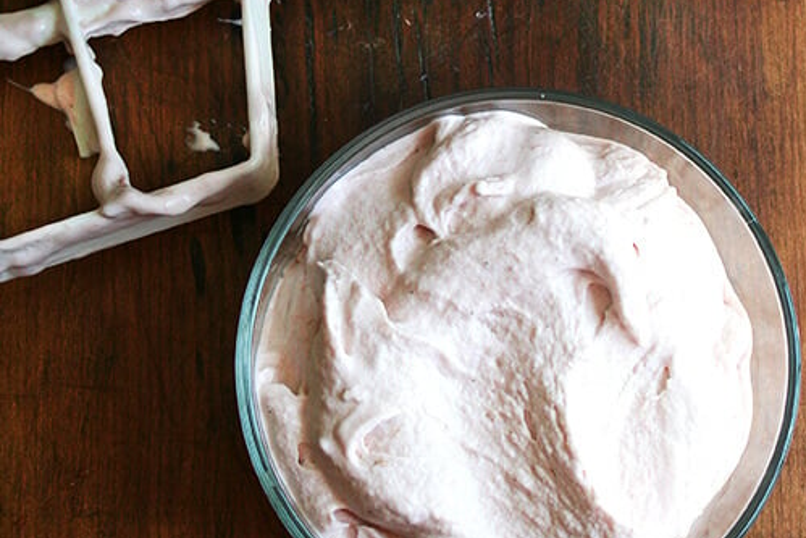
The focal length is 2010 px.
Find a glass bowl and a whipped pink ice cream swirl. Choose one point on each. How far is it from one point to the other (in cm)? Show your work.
Glass bowl: pixel (740, 270), depth ≈ 58.1 cm
Whipped pink ice cream swirl: pixel (507, 369), depth ≈ 54.5 cm
Offset in the image plane ≈ 7.3 cm
Depth offset = 58.1 − 54.5 = 3.6 cm
Straight-line distance = √(offset in the image plane² + depth offset²) = √(7.3² + 3.6²) = 8.1 cm
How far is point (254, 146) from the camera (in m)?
0.582
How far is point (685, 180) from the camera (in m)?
0.585
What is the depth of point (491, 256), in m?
0.543
